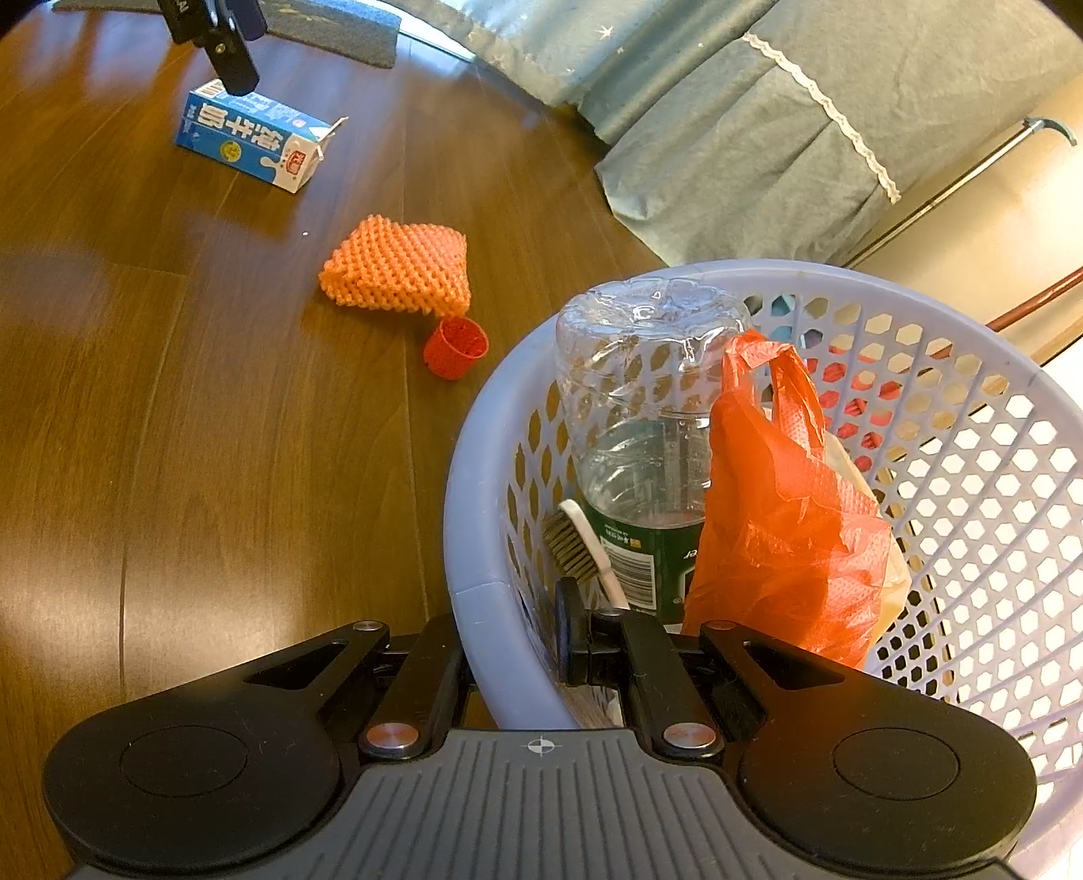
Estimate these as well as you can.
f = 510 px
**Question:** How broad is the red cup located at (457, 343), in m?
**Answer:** 0.030 m

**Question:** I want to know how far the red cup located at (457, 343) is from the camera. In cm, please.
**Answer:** 30.9 cm

